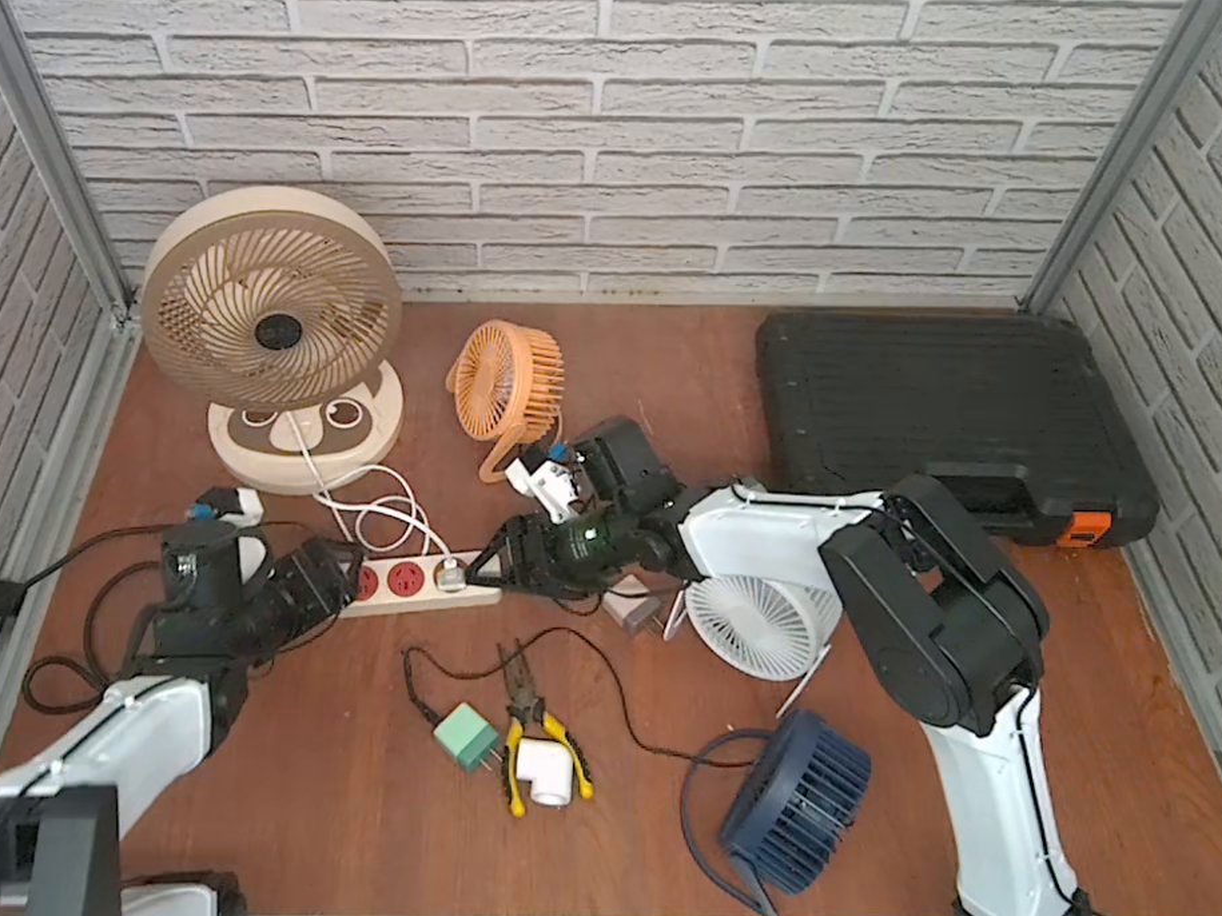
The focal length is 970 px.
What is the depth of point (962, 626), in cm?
56.6
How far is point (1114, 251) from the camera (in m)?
1.118
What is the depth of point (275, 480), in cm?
104.2
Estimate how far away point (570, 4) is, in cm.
96.2
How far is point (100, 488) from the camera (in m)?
1.052
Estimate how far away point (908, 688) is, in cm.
57.4
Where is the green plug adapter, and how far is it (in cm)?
(464, 733), 86.0 cm
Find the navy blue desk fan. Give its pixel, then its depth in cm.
(795, 803), 72.0 cm
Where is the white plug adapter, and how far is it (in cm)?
(546, 764), 84.2 cm
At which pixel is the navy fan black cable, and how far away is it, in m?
(743, 731), 0.886 m
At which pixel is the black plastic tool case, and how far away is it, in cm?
(1007, 426), 101.1 cm
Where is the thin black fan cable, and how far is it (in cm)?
(434, 717), 87.7 cm
